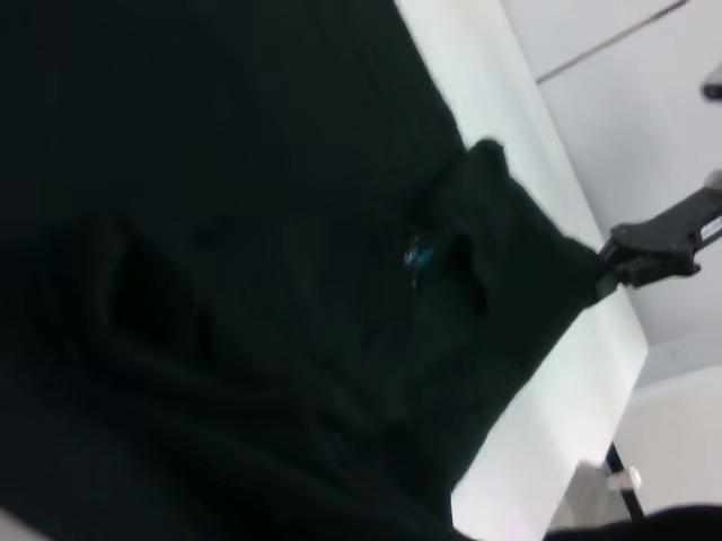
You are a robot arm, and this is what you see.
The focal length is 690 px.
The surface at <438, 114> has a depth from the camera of 550 millimeters.
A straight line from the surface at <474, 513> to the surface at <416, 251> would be 153 millimeters long.
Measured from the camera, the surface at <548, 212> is 732 millimeters away.
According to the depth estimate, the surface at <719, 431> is 956 millimeters from the camera.
